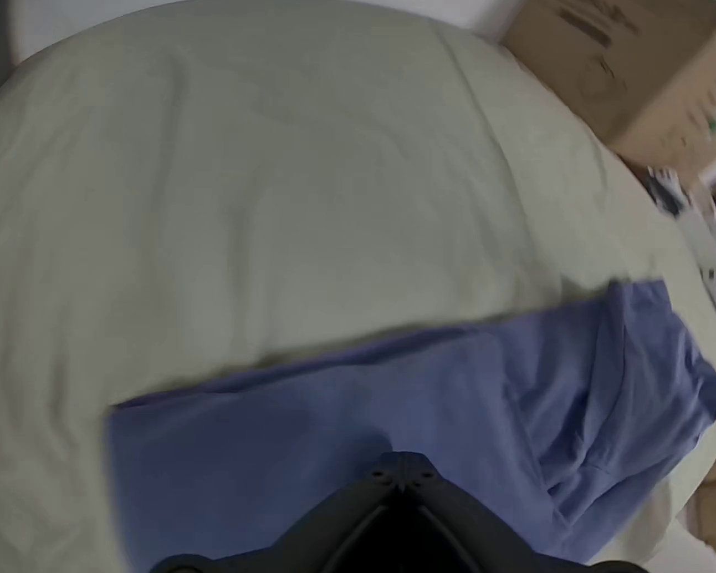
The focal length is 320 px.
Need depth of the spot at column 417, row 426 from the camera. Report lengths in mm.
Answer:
137
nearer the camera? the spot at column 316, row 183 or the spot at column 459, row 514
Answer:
spot at column 459, row 514
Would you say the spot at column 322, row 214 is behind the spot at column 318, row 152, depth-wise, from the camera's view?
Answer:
nope
